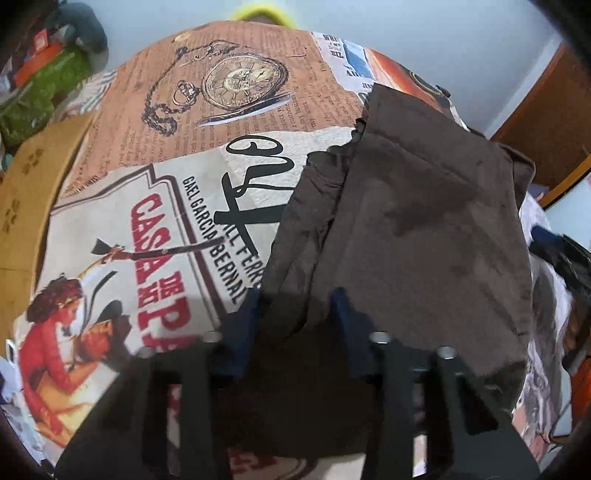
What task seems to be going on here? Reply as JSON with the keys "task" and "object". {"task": "handling or folding fabric", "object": "dark brown garment"}
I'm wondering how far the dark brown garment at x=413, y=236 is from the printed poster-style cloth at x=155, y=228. Approximately 210 mm.
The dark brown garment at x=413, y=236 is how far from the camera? About 145 mm.
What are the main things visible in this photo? A dark piece of fabric, a printed cloth beneath it, black gripper fingers, a cardboard-like piece at the left, and a pale wall are in view.
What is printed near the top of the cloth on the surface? It shows a pocket watch with a chain over newspaper-like text on a tan background.
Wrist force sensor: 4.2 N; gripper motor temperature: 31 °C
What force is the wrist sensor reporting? The wrist force sensor reports 4.2 N.
